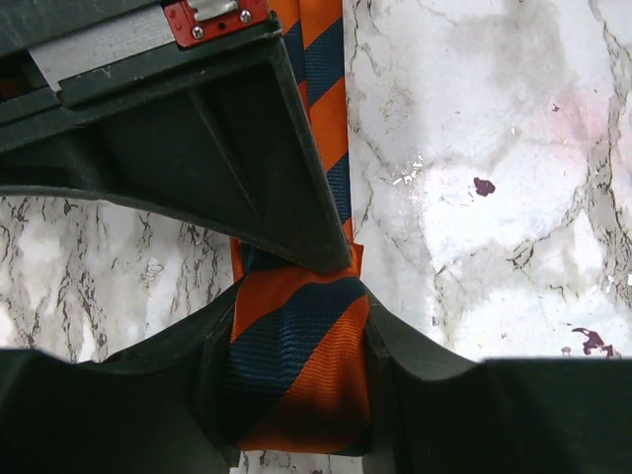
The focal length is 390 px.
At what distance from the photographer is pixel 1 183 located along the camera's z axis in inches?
3.84

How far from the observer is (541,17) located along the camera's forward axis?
17.3 centimetres

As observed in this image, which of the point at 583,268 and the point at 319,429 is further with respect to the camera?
the point at 583,268

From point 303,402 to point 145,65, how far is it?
85 mm

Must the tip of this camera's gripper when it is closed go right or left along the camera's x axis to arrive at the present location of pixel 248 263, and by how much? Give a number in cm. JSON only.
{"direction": "left", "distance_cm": 2.0}

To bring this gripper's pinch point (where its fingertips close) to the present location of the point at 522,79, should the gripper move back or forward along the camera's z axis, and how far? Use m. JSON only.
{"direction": "forward", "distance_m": 0.021}

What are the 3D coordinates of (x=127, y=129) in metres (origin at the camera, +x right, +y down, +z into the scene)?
(-0.051, -0.030, 0.102)

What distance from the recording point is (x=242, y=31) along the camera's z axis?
7.8 centimetres

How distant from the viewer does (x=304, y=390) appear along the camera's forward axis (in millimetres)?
98

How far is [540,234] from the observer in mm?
163

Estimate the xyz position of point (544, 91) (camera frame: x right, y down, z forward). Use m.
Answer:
(0.100, -0.067, 0.170)

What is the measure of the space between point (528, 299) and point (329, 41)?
5.38 inches

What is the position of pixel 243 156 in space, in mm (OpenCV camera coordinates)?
(-21, -24, 110)

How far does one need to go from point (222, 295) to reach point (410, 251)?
0.079m

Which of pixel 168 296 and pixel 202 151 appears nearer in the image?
pixel 202 151

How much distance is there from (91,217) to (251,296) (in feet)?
0.269

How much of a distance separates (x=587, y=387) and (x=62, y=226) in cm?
17.5

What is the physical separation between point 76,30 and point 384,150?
0.116 m

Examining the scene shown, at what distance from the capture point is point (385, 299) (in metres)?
0.157

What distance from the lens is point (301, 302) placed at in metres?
0.119

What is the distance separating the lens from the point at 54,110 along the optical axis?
88 millimetres

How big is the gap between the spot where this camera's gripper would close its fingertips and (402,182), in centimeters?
6.2

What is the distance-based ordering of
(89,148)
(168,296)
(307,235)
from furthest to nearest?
(168,296) > (307,235) > (89,148)

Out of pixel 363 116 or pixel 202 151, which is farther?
pixel 363 116

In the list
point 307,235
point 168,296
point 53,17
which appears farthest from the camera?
point 168,296

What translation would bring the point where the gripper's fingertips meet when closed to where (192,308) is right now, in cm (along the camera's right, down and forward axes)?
(-4.4, 0.8, 0.4)

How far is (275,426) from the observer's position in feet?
0.329
